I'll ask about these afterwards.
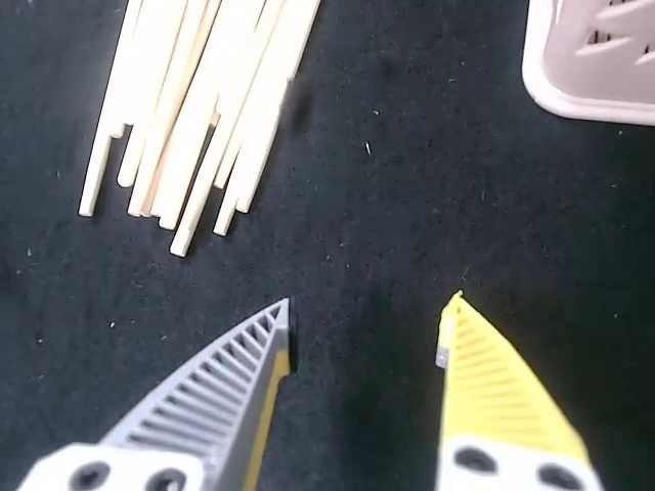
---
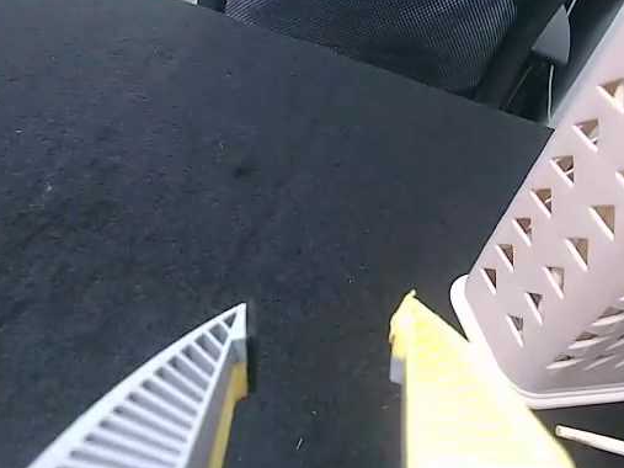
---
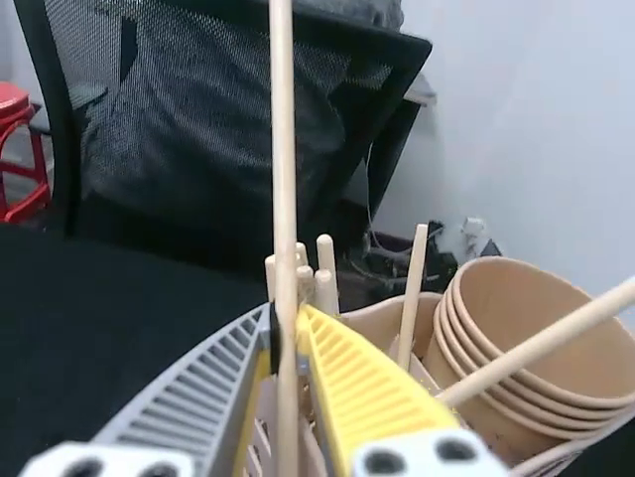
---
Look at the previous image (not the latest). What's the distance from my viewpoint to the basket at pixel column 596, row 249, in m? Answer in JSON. {"result_m": 0.183}
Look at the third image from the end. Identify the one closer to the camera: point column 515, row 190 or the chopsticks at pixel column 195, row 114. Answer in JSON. {"result": "point column 515, row 190"}
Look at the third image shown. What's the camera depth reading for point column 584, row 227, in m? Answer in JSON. {"result_m": 1.083}
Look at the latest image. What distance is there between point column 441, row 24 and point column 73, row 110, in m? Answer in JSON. {"result_m": 1.337}
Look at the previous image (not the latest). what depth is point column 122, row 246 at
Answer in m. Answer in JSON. {"result_m": 0.256}
